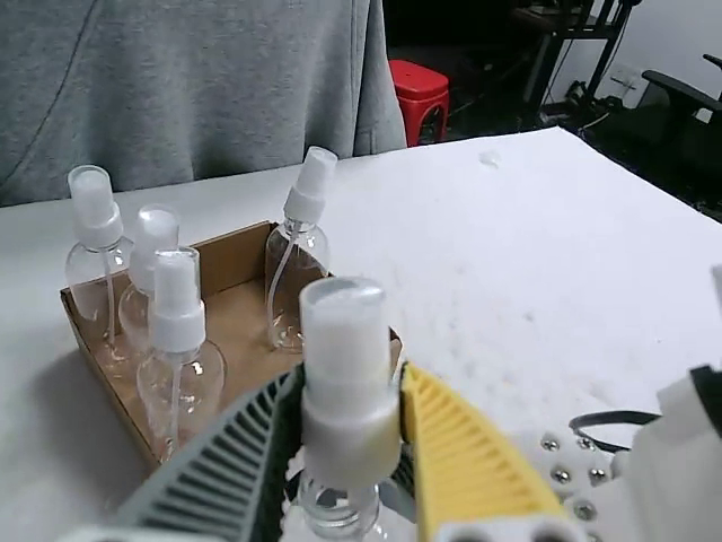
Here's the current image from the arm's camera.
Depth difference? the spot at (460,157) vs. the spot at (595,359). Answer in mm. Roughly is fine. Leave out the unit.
219
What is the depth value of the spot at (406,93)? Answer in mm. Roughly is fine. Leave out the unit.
1631
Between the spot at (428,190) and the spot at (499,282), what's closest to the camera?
spot at (499,282)
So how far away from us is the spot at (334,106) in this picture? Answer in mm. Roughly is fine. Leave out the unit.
556
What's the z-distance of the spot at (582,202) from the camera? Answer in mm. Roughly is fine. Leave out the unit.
561
